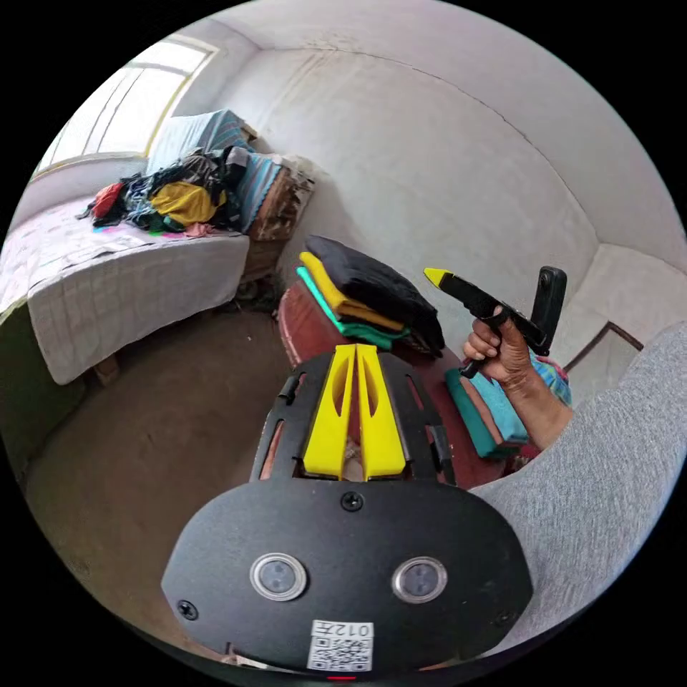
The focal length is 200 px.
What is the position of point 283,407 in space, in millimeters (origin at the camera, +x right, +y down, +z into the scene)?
(-27, 25, 81)

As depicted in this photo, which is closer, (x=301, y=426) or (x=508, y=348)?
(x=301, y=426)

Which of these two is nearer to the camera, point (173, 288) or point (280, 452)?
point (280, 452)

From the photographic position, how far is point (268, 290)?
73.75 inches

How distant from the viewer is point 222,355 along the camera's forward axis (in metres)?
1.204

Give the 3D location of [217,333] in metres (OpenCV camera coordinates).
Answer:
(-0.956, -0.113, 1.297)

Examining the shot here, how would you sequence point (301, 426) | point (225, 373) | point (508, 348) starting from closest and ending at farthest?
point (301, 426), point (508, 348), point (225, 373)

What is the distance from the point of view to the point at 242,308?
1624mm

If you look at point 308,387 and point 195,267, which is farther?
point 195,267

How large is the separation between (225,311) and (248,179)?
1.107 m

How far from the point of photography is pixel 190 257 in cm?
87.4

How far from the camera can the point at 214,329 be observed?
1299 mm

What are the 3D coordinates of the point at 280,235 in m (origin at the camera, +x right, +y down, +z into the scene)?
(-0.619, -1.029, 1.611)

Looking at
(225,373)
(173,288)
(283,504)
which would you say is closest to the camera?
(283,504)

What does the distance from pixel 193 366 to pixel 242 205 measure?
125.6 cm

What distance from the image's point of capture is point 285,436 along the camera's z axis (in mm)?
69

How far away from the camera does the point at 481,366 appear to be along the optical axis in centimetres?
25.7

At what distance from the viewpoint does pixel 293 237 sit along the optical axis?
1797mm

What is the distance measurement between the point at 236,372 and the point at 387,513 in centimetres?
135.8

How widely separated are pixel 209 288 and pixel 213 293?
2.82 inches

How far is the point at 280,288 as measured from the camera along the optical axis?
6.463 ft

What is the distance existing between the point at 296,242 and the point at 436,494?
2.143 m

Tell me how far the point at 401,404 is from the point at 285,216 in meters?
1.928
